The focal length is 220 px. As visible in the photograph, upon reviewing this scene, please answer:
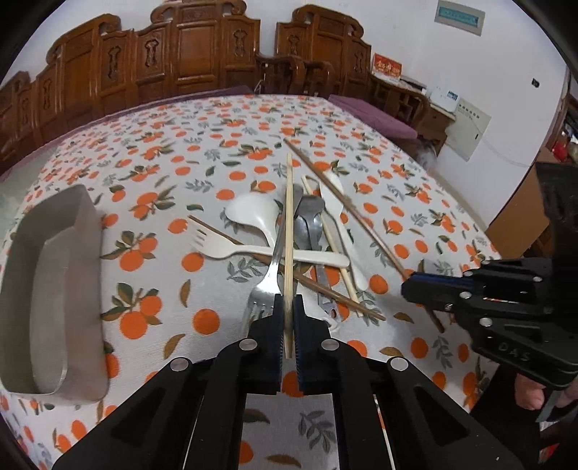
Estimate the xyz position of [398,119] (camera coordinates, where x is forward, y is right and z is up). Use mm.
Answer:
(1089, 679, 781)

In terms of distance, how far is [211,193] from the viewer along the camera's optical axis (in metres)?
0.243

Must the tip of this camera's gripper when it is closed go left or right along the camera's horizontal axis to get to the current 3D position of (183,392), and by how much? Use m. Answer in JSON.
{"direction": "left", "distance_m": 0.033}

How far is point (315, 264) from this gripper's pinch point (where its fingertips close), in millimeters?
76

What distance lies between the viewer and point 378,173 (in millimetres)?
339

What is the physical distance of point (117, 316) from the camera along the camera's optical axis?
138 millimetres

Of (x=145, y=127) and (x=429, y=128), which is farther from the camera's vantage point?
(x=429, y=128)

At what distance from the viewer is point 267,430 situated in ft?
0.365

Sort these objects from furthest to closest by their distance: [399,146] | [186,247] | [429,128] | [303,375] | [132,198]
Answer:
[429,128]
[399,146]
[132,198]
[186,247]
[303,375]

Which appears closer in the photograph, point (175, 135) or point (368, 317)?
point (368, 317)

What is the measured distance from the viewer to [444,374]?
0.476 ft

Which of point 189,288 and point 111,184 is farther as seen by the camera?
point 111,184

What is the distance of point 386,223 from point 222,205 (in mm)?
197

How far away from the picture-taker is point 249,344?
0.263ft

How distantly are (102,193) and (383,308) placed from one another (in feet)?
1.201

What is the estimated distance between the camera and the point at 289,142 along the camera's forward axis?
0.354 meters

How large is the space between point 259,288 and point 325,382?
118 mm

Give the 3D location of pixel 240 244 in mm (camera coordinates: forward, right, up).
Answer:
(201, -44, 1)

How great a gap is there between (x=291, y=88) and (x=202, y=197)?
66.3 cm

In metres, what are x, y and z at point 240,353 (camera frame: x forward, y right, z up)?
(0.075, -0.018, -0.040)

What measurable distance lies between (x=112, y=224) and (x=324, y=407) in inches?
10.71

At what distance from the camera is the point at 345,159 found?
34.6cm

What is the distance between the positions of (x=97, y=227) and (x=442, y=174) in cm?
198.4

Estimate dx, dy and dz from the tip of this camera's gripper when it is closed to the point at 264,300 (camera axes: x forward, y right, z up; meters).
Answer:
(0.044, -0.019, -0.009)

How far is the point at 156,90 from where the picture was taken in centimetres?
78.7

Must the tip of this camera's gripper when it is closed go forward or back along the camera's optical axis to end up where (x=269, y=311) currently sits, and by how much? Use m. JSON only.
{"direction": "forward", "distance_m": 0.039}

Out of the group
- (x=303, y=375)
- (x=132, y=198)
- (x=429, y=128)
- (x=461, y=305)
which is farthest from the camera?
(x=429, y=128)
